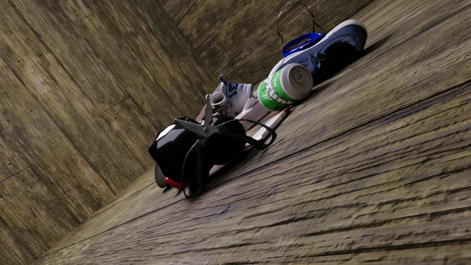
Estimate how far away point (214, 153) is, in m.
0.625
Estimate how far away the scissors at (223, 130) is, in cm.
62.5
